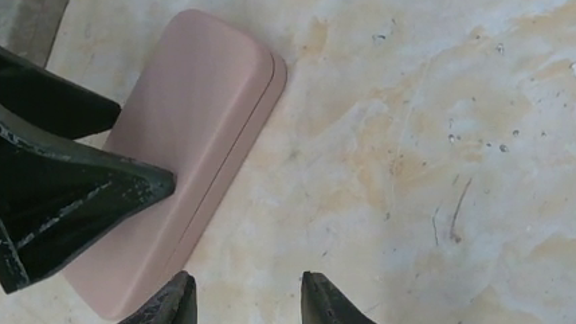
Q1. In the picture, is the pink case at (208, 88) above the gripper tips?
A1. yes

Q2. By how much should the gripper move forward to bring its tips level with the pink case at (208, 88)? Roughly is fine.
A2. 13 centimetres

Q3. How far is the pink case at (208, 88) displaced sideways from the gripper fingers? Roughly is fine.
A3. left by 2 centimetres

